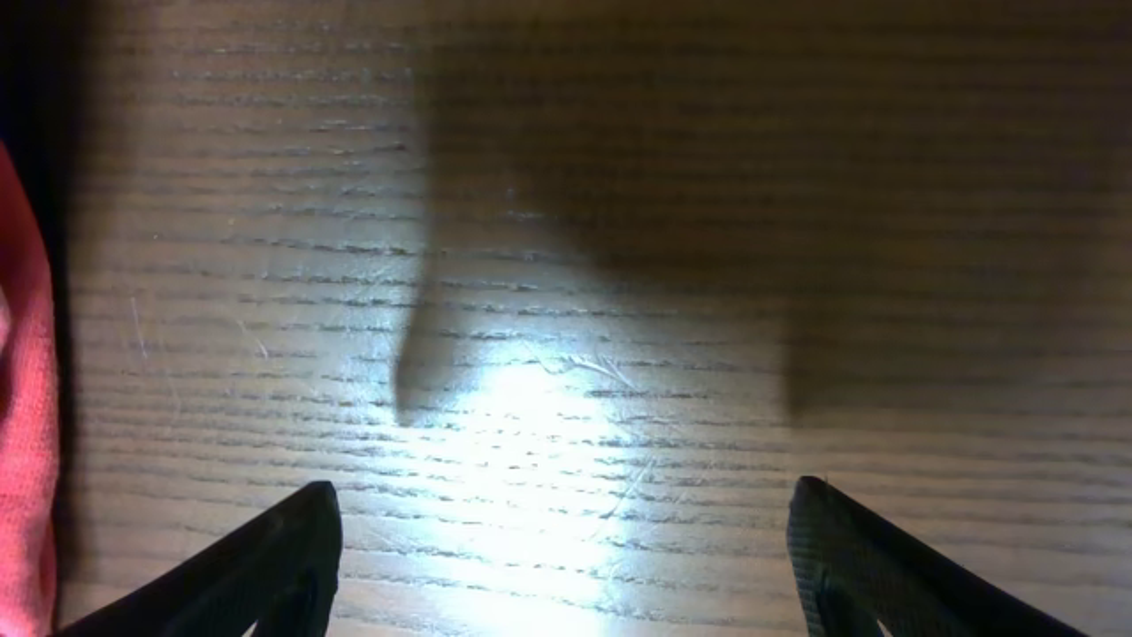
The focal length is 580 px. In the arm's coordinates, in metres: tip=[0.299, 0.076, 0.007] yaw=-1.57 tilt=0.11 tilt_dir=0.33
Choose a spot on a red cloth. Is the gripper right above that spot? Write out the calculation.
Red cloth: pixel (29, 383)
Spot straight below the gripper: (564, 456)
Offset right in the picture ≈ -0.106 m
Offset up in the picture ≈ 0.015 m
Picture right, in the arm's axes = (cos(yaw), sin(yaw)) = (cos(-1.57), sin(-1.57)) = (0.001, -1.000)
Picture up, in the arm's axes = (-sin(yaw), cos(yaw)) = (1.000, 0.001)
Move = offset right × picture right + offset up × picture up = -0.106 × (0.001, -1.000) + 0.015 × (1.000, 0.001) = (0.015, 0.106) m
Goal = tip + move = (0.299, 0.076) + (0.015, 0.106) = (0.314, 0.182) m
Length of the move = √(0.015² + 0.106²) = 0.107 m
Lined up (within 0.02 m)? 0.107 ≥ 0.02, so no
